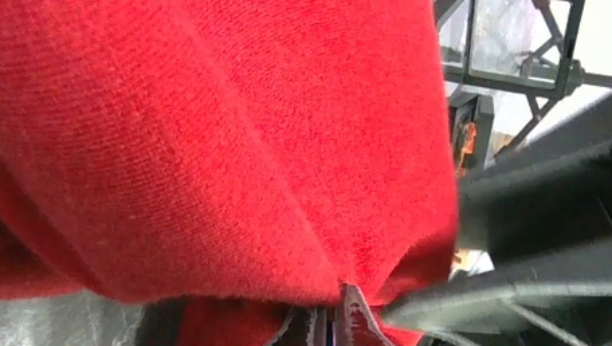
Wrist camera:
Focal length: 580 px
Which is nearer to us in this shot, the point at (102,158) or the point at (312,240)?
The point at (102,158) is in front.
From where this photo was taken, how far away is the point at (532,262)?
About 166 millimeters.
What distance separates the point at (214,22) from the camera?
It's about 108 millimeters away.
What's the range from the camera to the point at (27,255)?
100 millimeters, roughly.
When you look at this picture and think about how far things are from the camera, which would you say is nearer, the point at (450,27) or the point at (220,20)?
The point at (220,20), by the look of it.
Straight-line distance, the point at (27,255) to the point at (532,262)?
132 millimeters
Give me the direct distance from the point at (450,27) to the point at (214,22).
About 281 millimeters, straight-line.
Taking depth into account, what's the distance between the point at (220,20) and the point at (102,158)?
Close to 38 millimeters.
